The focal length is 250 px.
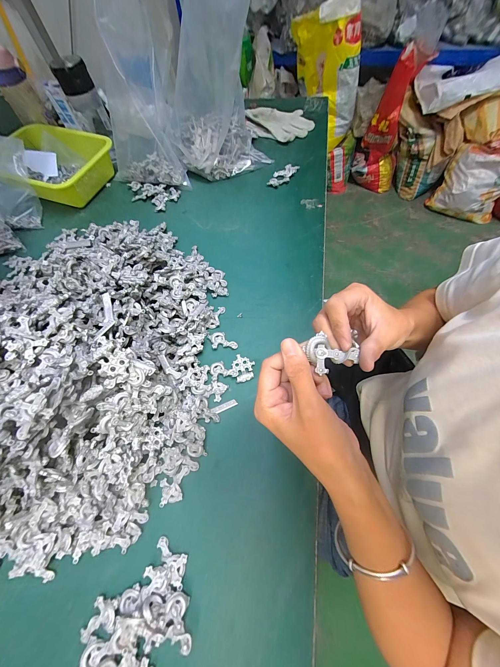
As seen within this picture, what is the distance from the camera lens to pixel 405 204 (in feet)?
5.397

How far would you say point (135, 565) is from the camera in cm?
28.7

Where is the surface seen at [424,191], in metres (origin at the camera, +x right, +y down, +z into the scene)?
(1.113, -0.910, 1.582)

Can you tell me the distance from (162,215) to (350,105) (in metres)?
1.548

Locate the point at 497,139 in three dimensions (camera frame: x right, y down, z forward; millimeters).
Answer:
(1268, -991, 1268)

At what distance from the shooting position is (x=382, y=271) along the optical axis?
4.520 ft

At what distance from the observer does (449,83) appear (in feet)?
3.921

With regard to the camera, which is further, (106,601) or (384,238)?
(384,238)

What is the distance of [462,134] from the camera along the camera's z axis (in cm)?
132.5

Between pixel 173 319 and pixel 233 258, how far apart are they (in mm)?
171

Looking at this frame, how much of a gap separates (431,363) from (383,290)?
48.98 inches

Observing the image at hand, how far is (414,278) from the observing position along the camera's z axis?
4.331 ft

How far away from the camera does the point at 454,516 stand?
0.627ft

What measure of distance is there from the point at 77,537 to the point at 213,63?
0.875 meters

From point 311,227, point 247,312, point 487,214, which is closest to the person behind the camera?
point 247,312

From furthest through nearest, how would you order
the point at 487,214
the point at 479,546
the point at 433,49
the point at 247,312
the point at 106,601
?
the point at 487,214, the point at 433,49, the point at 247,312, the point at 106,601, the point at 479,546

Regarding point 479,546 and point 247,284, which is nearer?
point 479,546

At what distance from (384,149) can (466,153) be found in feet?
1.389

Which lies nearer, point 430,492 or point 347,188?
point 430,492

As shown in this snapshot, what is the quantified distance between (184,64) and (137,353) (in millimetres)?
717

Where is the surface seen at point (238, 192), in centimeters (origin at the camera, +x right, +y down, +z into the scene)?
(-2.5, -32.3, 56.6)

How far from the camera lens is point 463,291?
0.279 m

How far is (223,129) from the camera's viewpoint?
0.583 meters
